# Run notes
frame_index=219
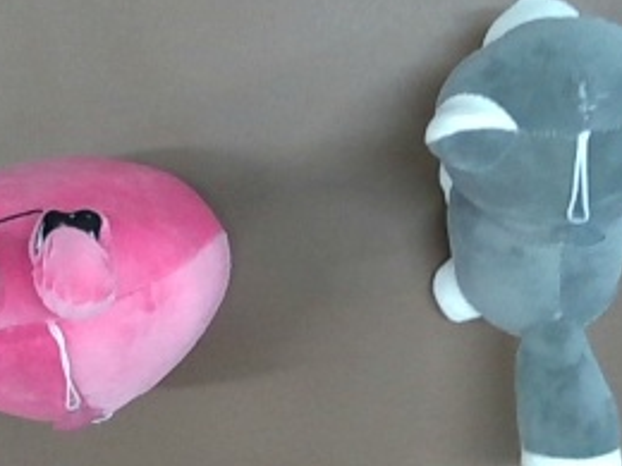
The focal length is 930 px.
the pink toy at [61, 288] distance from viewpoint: 16 inches
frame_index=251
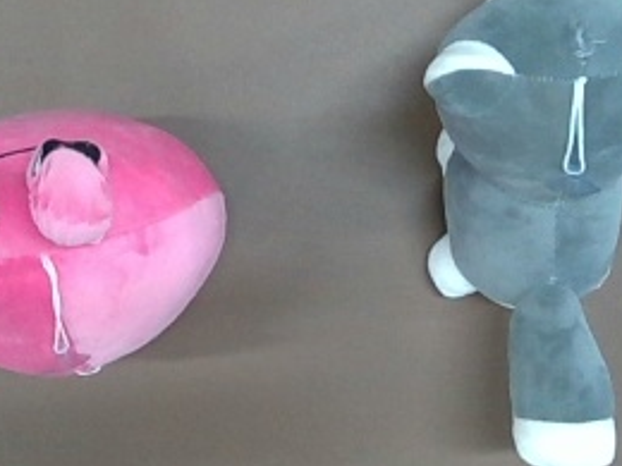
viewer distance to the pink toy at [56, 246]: 17 inches
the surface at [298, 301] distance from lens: 24 inches
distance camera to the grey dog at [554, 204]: 19 inches
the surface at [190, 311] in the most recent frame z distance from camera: 24 inches
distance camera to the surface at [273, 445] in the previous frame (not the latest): 24 inches
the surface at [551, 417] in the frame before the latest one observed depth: 20 inches
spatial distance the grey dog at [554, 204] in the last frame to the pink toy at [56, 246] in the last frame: 10 inches
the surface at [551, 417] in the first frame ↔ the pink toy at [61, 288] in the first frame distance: 10 inches
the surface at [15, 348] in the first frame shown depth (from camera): 18 inches
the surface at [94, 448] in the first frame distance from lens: 24 inches
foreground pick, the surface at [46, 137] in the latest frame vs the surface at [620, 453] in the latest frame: the surface at [46, 137] in the latest frame
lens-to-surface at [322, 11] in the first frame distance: 22 inches
